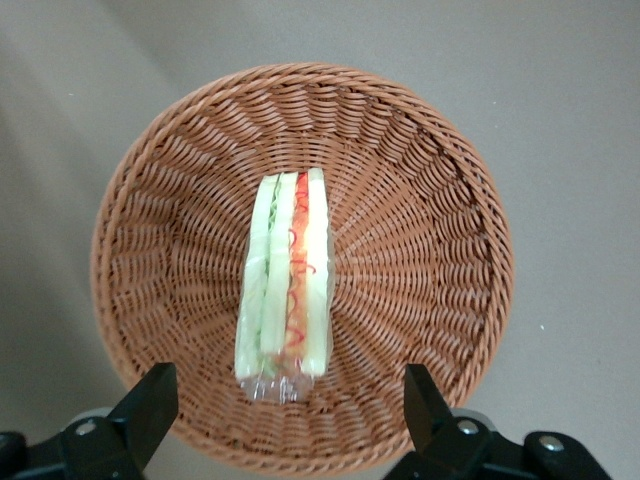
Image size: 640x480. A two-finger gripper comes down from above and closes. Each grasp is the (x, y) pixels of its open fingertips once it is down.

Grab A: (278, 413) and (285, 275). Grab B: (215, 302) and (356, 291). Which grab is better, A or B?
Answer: B

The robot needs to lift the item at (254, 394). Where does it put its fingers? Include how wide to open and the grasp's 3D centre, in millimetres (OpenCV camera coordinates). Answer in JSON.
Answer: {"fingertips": [[226, 269], [347, 267]], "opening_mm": 74, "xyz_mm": [-22, 14, 238]}

